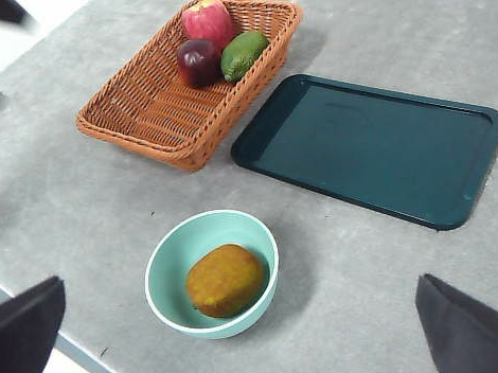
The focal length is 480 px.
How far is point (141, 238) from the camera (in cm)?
52.4
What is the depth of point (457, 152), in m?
0.489
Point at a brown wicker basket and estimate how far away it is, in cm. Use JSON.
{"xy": [145, 110], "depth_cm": 65.5}
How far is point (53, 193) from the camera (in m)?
0.606
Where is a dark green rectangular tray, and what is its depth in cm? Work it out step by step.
Pixel: (407, 156)
Endpoints: (263, 107), (485, 175)
Size in pixels = sqrt((485 - 263)**2 + (175 - 107)**2) = 232 px
True size ~ 26.6 cm
Depth = focal length * true size / size in pixels = 480 * 26.6 / 232 = 55.0 cm
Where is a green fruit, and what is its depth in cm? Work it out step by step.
Pixel: (245, 49)
Endpoints: (223, 74), (259, 32)
Size in pixels = sqrt((259 - 223)**2 + (74 - 32)**2) = 55 px
True size ~ 7.5 cm
Depth = focal length * true size / size in pixels = 480 * 7.5 / 55 = 65.5 cm
